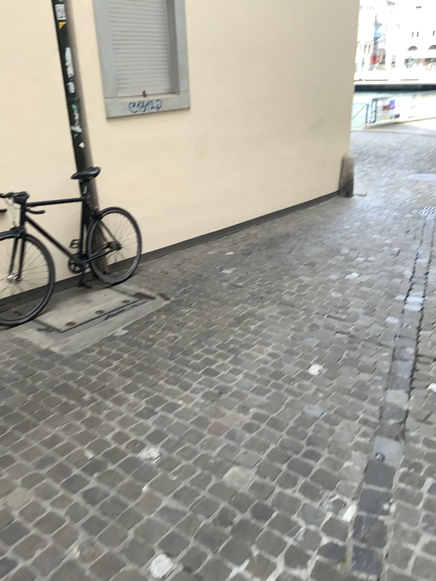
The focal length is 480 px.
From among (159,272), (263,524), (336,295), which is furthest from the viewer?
(159,272)

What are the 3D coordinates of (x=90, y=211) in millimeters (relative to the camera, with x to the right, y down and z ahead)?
(-1038, -601, 3965)

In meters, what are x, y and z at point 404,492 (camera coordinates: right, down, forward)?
(0.77, 0.85, 1.98)

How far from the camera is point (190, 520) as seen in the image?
183cm

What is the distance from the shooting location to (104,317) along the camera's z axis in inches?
145

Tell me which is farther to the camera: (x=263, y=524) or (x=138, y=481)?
(x=138, y=481)

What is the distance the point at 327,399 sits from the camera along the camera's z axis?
2615 millimetres

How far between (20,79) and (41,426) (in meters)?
2.48

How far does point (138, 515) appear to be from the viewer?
1.85 m

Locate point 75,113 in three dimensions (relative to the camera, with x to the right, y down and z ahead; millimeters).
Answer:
(-1145, -1376, 3883)

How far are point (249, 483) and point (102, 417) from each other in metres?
0.86

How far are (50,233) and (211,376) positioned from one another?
2.00m

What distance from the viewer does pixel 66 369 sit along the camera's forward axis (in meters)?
2.92

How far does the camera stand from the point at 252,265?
4789mm

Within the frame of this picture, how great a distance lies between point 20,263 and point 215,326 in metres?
1.55

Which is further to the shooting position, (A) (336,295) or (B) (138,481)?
(A) (336,295)

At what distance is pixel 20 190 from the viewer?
11.9 ft

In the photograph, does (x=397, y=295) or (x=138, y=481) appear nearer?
(x=138, y=481)

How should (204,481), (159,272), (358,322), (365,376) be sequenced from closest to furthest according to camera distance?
1. (204,481)
2. (365,376)
3. (358,322)
4. (159,272)

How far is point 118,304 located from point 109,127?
1.55 metres

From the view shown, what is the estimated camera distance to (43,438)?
2291 mm

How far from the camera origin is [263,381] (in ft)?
9.15

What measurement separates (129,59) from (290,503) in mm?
3835
